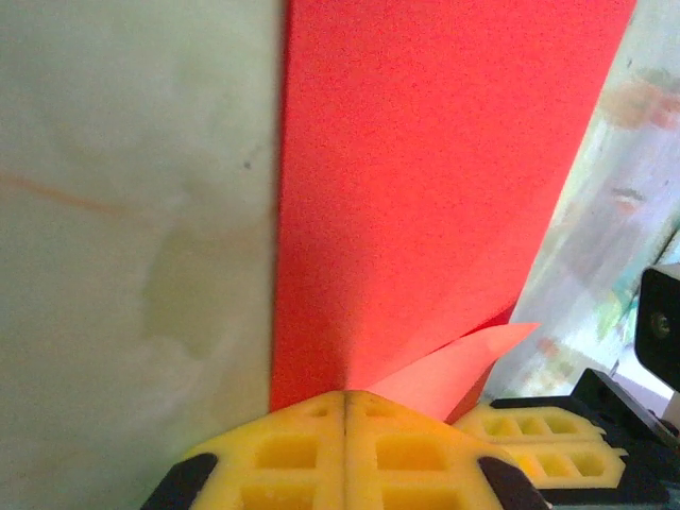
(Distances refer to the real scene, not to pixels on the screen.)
The direct distance between pixel column 301, row 219 and pixel column 578, row 318 works out to 24.8cm.
Pixel column 301, row 219 sits 6.3cm from the camera.
The camera sees pixel column 292, row 355 at a depth of 7.5cm.
Measured from the camera, pixel column 578, row 318 is 25.4cm away.
Relative to the camera, pixel column 67, row 244 sits at a depth of 4.3cm.
Along the camera's viewing axis, pixel column 510, row 124 is 9.4cm out.
Between pixel column 303, row 440 and pixel column 651, row 228, the one that comes first in depth is pixel column 303, row 440.
